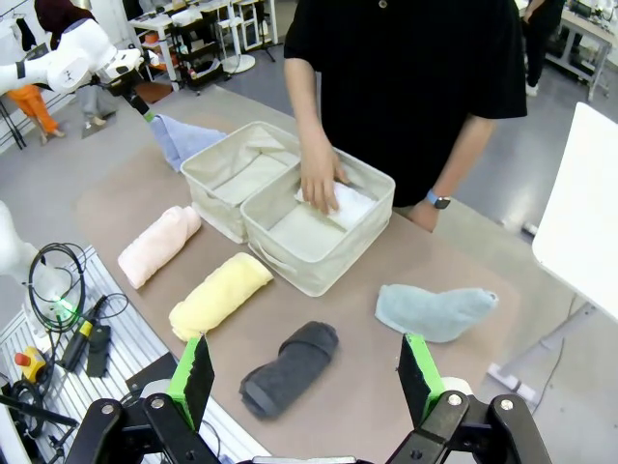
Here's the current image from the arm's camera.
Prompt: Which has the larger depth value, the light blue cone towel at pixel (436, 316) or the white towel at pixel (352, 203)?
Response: The white towel

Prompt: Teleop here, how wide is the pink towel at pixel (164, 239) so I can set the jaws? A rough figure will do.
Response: About 9 centimetres

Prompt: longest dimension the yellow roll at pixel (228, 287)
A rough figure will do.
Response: About 22 centimetres

